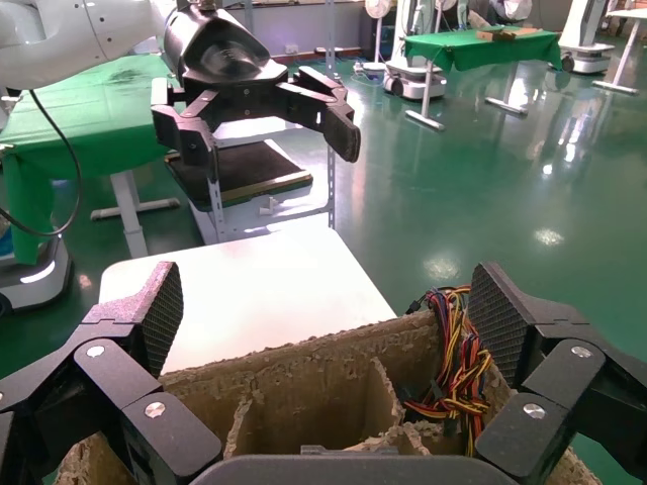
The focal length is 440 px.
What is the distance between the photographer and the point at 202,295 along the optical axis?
0.95m

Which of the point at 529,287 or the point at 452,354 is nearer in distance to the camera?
the point at 452,354

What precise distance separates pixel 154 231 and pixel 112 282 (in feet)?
4.83

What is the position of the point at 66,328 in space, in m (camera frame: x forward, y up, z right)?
(1.806, -0.370, -1.101)

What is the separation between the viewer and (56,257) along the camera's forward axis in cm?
192.1

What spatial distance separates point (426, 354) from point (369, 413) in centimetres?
9.5

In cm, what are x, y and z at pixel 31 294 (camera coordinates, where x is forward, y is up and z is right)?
(181.6, -22.5, -126.2)

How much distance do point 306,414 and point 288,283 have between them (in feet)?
1.69

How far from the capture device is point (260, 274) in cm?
101.8

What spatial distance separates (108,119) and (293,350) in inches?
47.02

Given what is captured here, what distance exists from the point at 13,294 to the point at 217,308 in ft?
4.55

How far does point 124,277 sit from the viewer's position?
0.99 m

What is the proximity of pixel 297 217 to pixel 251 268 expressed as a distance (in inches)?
30.50

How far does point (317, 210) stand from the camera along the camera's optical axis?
184.0cm

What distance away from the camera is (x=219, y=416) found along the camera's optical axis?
445mm

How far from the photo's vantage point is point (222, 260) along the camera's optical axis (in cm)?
105.9

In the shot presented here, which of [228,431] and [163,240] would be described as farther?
[163,240]

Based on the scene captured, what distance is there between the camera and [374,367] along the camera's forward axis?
468mm

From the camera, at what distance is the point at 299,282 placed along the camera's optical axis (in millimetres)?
1000

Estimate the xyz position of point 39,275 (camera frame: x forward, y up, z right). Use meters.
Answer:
(1.811, -0.141, -1.221)

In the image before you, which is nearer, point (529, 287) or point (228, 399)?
point (228, 399)
